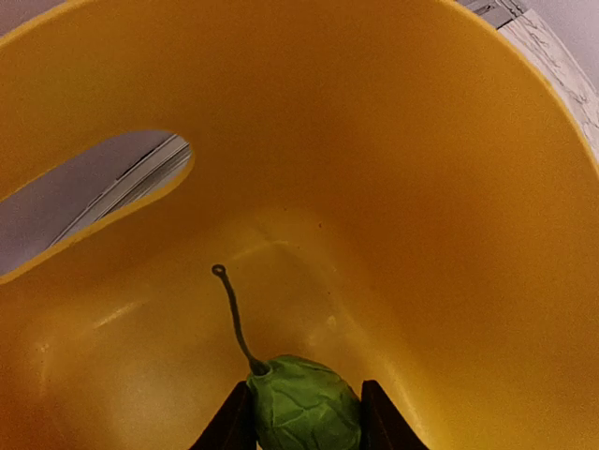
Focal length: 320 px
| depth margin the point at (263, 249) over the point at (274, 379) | 2.1 inches. |
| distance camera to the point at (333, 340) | 5.2 inches. |
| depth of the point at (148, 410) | 4.5 inches. |
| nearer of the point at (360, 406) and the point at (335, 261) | The point at (360, 406). |
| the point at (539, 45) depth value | 9.4 inches. |
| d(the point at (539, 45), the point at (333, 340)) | 14.5 inches. |
